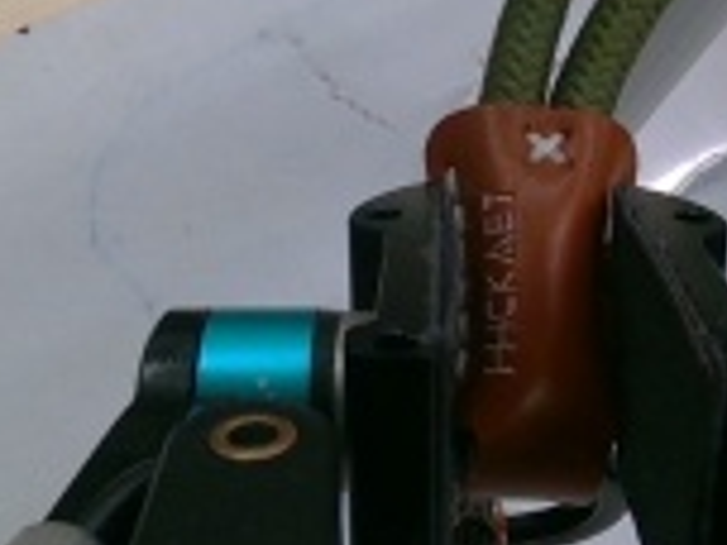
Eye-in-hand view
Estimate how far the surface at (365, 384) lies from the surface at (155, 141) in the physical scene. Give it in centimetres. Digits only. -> 18.8
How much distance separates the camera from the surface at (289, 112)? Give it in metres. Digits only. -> 0.263
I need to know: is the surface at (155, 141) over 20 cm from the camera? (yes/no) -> yes
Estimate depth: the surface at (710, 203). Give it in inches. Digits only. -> 10.8
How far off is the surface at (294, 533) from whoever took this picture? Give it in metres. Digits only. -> 0.064
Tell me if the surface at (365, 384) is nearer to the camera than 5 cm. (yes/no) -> no
